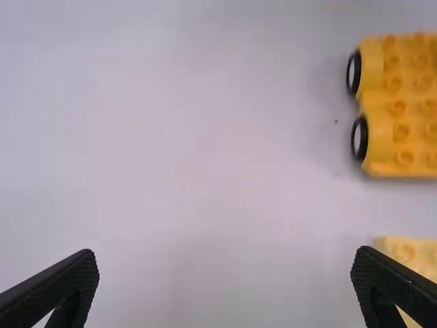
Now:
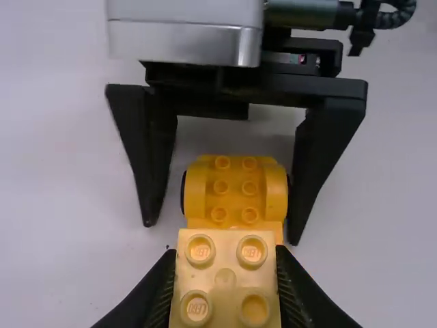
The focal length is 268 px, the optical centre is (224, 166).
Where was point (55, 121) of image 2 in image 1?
[206, 32]
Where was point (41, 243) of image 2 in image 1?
[227, 127]
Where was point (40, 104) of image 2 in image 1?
[188, 21]
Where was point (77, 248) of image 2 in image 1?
[258, 128]
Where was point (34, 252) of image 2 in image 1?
[224, 133]
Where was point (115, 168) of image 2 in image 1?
[271, 64]
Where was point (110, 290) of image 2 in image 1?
[294, 156]
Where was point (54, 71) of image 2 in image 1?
out of view
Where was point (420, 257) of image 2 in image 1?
out of view
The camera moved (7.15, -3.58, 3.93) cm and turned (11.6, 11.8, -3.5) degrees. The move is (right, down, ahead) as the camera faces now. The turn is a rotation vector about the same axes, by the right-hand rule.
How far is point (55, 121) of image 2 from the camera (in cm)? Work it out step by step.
Same point in image 1: (206, 32)
Lens distortion: small
Without the rotation = (206, 32) rotated by (-11.6, -11.8, 3.5) degrees = (159, 89)
Disparity in x = 159 - 55 = 104 px
Pixels from centre = 159 - 224 = -65 px
Depth = (focal length * move right - pixels from centre * move ahead) / disparity = (268 * 7.15 - (-65) * 3.93) / 104 = (1916.2 - (-255.45)) / 104 = 2171.65 / 104 = 20.9 cm
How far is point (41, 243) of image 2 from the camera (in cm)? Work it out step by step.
Same point in image 1: (227, 127)
Lens distortion: small
Without the rotation = (227, 127) rotated by (-11.6, -11.8, 3.5) degrees = (172, 180)
Disparity in x = 172 - 41 = 131 px
Pixels from centre = 172 - 224 = -52 px
Depth = (focal length * move right - pixels from centre * move ahead) / disparity = (268 * 7.15 - (-52) * 3.93) / 131 = (1916.2 - (-204.36)) / 131 = 2120.56 / 131 = 16.2 cm
